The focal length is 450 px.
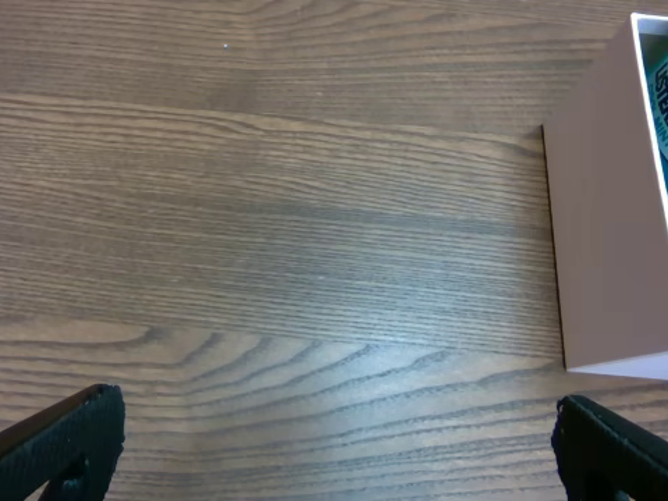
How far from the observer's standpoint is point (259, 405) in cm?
26.2

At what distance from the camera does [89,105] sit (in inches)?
12.84

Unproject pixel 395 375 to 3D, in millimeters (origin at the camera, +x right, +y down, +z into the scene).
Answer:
(37, 75, 272)

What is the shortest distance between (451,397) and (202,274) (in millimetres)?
171

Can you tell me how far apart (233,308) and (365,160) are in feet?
0.450

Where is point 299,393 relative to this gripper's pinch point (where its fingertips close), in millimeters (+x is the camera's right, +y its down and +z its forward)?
(-20, 50, 171)

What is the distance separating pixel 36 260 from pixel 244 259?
130 millimetres

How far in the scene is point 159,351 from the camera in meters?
0.270

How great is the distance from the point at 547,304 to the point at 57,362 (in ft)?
1.000

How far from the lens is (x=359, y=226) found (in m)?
0.305

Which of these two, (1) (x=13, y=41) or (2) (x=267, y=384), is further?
(1) (x=13, y=41)

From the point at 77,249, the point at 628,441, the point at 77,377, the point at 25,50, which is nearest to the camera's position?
the point at 628,441

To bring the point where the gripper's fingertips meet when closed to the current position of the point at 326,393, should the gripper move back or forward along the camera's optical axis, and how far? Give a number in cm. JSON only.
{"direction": "forward", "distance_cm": 17.2}

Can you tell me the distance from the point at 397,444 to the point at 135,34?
1.154 ft

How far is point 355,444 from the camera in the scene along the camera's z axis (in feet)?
0.846

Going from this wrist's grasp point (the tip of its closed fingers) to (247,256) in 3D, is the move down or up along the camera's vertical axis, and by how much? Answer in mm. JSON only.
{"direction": "up", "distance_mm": 30}

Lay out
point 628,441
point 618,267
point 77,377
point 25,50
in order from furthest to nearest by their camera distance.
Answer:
point 25,50, point 77,377, point 618,267, point 628,441

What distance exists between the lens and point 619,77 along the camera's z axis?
248 millimetres

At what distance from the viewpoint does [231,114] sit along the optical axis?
33.0 cm

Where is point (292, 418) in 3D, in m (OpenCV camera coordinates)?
(-0.024, 0.097, 0.261)

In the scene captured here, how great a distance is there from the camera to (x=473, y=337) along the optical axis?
0.283 metres

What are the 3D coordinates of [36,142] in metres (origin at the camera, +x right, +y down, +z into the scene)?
(-0.207, -0.075, 0.314)

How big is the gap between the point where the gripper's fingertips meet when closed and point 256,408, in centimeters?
18.2

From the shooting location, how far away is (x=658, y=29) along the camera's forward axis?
249mm

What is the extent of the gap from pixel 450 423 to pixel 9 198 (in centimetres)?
31.7

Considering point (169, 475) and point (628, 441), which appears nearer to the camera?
point (628, 441)
